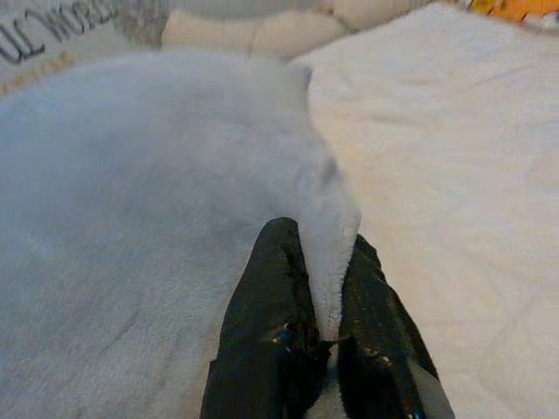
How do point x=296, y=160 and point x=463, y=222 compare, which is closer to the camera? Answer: point x=296, y=160
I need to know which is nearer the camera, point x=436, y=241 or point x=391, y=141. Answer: point x=436, y=241
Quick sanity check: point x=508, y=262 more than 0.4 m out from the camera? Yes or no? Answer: no
